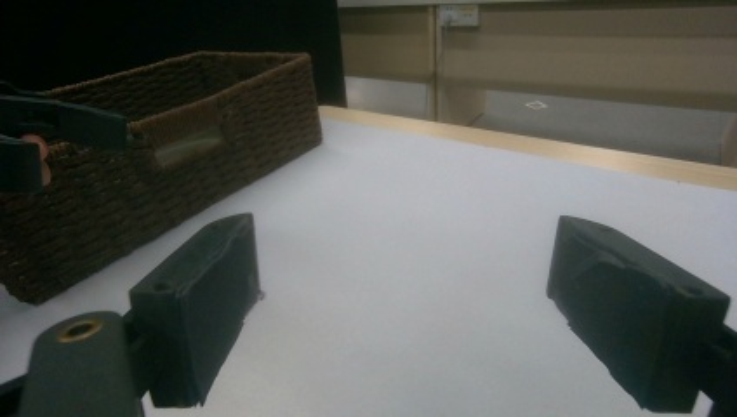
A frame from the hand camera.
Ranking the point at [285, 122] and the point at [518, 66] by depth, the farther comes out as the point at [518, 66].
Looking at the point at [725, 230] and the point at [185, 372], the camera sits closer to the point at [185, 372].
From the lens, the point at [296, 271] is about 32.6 cm away.
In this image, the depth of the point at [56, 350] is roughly 4.7 cm.
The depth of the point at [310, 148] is 53.3 cm.
